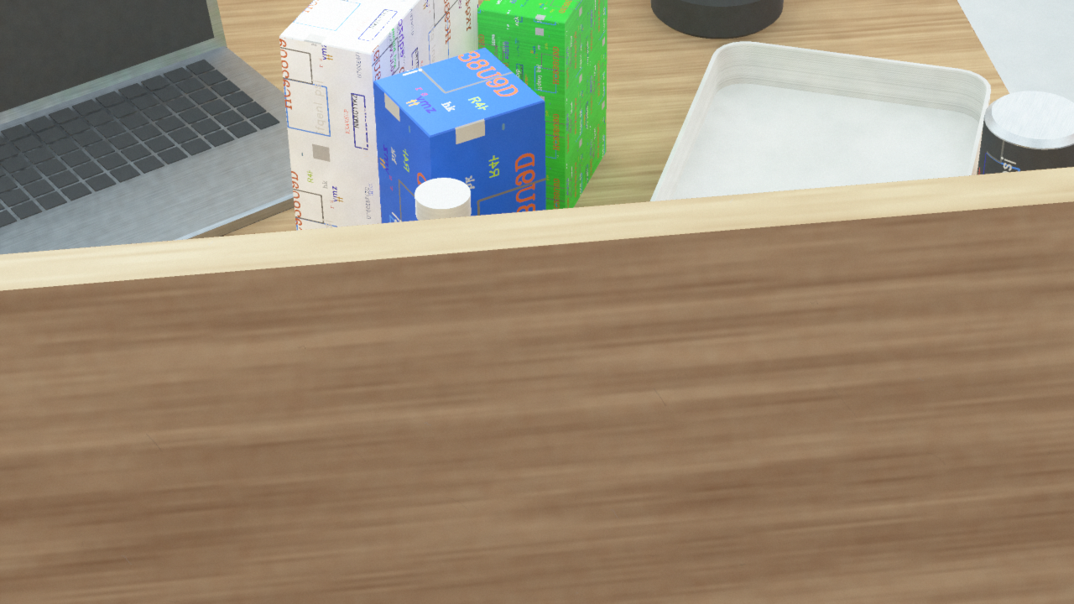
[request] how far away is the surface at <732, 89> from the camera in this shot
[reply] The depth is 1.72 metres.
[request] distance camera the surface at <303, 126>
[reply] 1.41 metres, roughly.
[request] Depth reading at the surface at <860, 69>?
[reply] 1.69 metres from the camera.
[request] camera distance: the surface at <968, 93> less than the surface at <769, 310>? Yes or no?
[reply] No
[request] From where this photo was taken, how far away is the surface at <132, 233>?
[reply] Somewhere near 1.56 metres.
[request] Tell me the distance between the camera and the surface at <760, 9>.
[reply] Somewhere near 1.77 metres.
